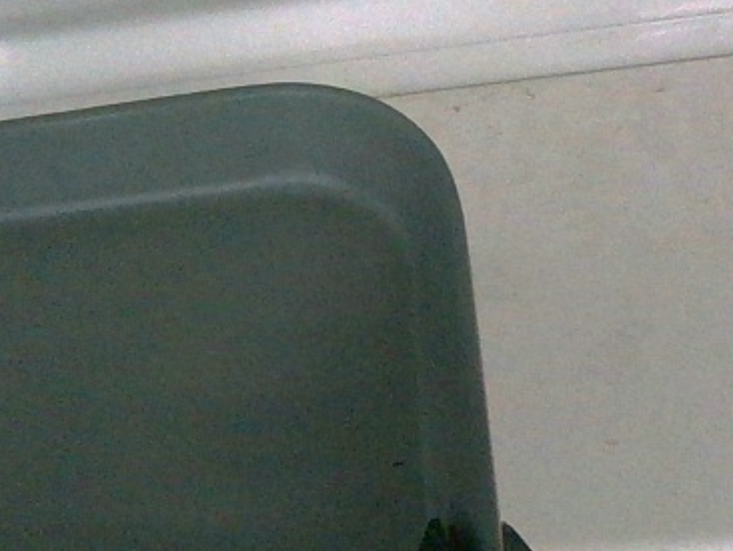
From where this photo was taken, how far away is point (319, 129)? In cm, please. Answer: about 14.1 centimetres
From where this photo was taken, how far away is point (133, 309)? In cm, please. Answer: about 14.0 centimetres
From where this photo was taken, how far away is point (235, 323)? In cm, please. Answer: about 13.4 centimetres
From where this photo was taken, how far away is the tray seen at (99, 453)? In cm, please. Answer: about 12.3 centimetres
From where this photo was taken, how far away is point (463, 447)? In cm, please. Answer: about 10.3 centimetres
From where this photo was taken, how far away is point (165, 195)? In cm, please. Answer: about 15.4 centimetres
